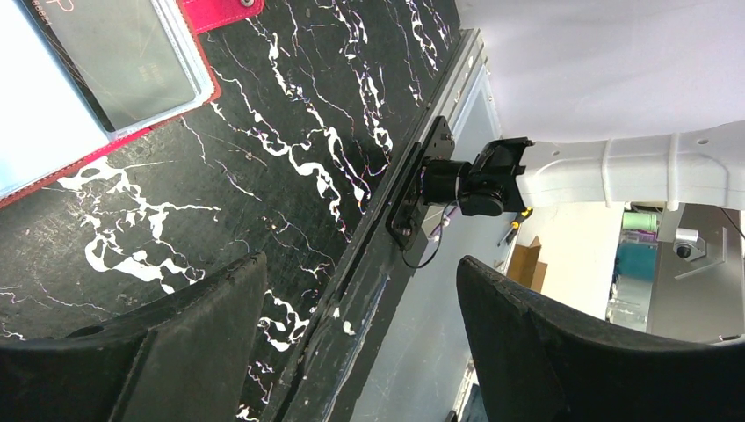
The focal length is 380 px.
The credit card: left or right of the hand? Left
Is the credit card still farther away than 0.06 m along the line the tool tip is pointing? Yes
